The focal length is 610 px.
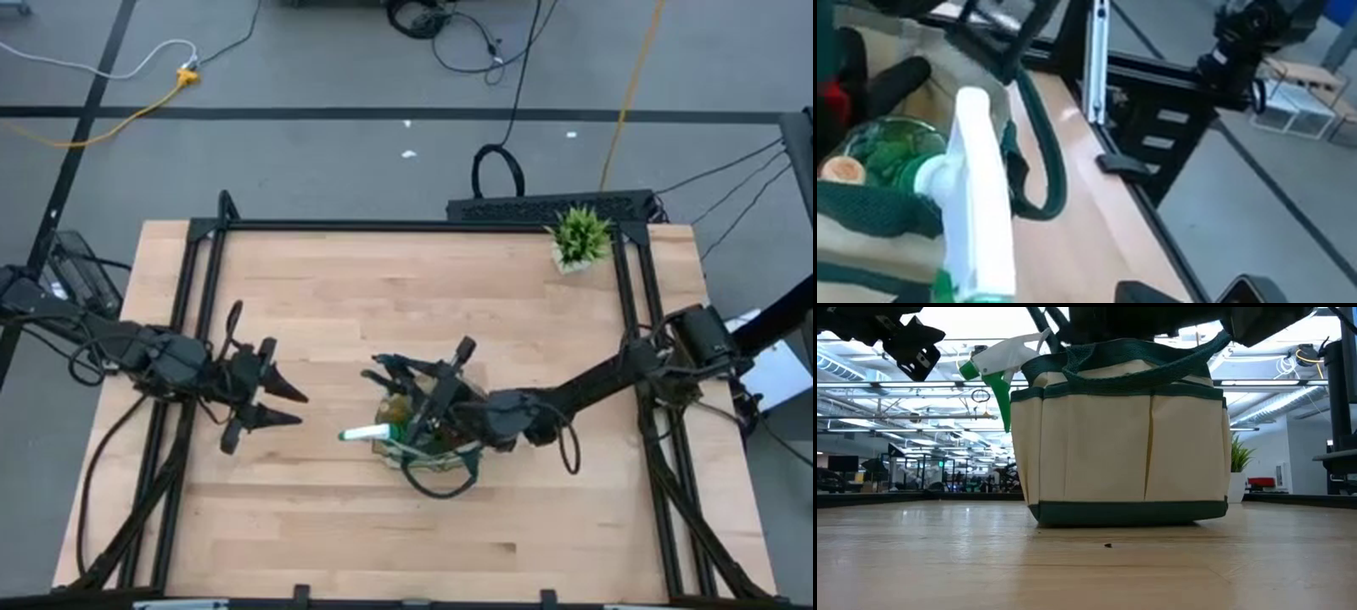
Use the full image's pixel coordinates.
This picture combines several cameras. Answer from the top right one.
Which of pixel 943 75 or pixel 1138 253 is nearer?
pixel 943 75

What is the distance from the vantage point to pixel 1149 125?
0.852 meters

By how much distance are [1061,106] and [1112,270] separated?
0.268 meters

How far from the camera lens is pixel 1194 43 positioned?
4241 millimetres

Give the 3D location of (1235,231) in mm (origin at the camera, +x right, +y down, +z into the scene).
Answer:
(563, 319, 2505)

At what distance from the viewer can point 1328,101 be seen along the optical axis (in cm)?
384.1

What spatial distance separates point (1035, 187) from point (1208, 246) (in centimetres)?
189.3

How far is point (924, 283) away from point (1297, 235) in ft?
8.603

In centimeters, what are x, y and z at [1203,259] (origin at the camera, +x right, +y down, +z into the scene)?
(40.3, 38.9, 225.1)

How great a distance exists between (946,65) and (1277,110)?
3.467 meters

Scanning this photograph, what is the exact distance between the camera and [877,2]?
0.228 m

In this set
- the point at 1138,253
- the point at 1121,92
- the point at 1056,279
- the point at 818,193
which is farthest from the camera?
the point at 1121,92

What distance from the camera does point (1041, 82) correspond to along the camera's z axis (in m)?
0.739

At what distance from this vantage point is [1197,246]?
2.308 m

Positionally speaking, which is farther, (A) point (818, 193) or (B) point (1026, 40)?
(B) point (1026, 40)

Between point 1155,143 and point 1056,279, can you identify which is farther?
point 1155,143

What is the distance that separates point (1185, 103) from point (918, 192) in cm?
67.1

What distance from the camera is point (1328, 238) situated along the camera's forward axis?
107.78 inches

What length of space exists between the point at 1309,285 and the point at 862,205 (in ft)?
7.827

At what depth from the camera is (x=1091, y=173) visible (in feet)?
1.940

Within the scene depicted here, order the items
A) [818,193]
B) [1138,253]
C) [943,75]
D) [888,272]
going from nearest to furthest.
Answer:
[818,193] < [888,272] < [943,75] < [1138,253]

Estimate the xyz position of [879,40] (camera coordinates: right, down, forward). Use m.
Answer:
(-0.118, -0.065, 0.335)

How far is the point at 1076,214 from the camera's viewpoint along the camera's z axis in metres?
0.525
